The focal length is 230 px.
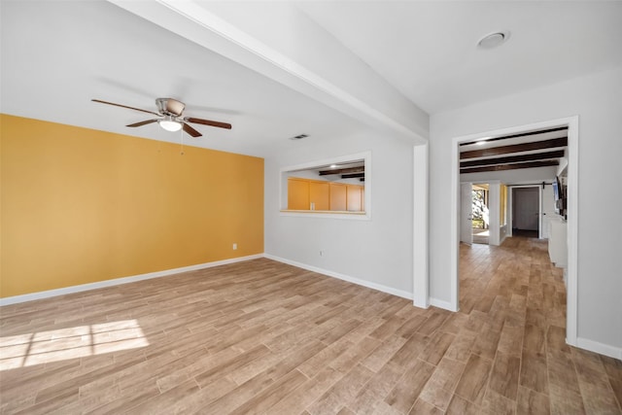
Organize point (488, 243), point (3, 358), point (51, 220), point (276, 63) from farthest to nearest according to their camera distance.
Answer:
1. point (488, 243)
2. point (51, 220)
3. point (3, 358)
4. point (276, 63)

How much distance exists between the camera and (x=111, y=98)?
2578 millimetres

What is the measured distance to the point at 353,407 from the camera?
1.51m

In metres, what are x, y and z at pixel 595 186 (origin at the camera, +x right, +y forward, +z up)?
(2.58, 2.08, 0.19)

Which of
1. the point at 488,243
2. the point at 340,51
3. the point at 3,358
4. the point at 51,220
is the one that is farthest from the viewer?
the point at 488,243

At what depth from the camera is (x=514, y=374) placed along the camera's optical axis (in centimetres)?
180

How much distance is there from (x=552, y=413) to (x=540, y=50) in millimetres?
2555

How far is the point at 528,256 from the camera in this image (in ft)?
19.0

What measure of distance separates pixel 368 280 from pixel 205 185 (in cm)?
376

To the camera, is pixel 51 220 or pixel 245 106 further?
pixel 51 220

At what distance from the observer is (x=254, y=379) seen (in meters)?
1.76

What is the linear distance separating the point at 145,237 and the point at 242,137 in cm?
253

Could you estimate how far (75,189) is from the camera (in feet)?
11.6

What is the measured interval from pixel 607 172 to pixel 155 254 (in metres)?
6.05

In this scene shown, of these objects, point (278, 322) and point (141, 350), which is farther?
point (278, 322)

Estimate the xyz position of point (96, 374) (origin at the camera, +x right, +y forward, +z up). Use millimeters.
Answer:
(-1702, 1821, -1327)

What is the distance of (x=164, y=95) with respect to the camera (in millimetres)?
2496

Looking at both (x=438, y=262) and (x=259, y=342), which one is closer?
(x=259, y=342)

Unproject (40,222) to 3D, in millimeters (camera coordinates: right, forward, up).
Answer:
(-3893, 3299, -210)

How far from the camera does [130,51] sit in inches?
70.1

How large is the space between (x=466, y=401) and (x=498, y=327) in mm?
1356

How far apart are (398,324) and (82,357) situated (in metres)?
3.07

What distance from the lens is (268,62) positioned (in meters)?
1.23
